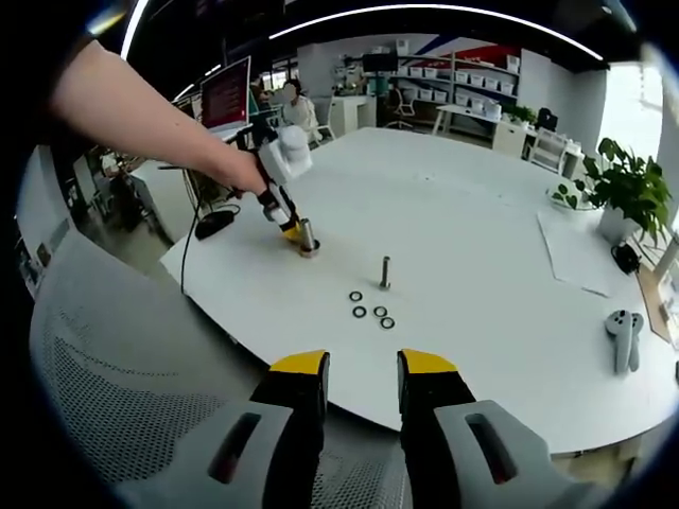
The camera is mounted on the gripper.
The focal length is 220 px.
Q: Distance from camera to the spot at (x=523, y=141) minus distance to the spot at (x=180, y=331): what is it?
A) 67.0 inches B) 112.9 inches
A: A
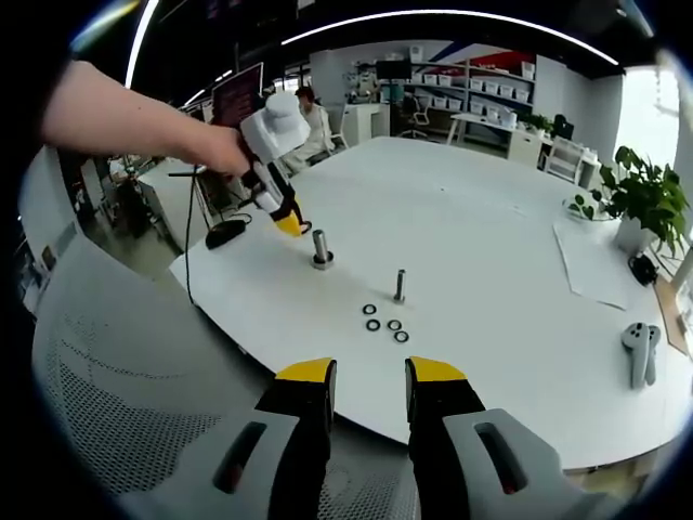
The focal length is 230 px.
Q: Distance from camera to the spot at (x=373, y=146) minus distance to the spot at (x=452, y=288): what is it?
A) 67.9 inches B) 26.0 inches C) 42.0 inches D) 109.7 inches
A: B
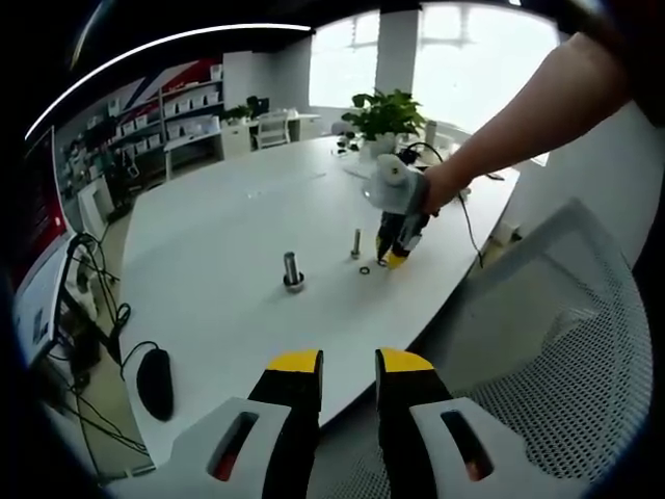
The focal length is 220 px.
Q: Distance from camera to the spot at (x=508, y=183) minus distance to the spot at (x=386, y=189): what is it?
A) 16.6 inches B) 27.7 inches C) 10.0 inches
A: B
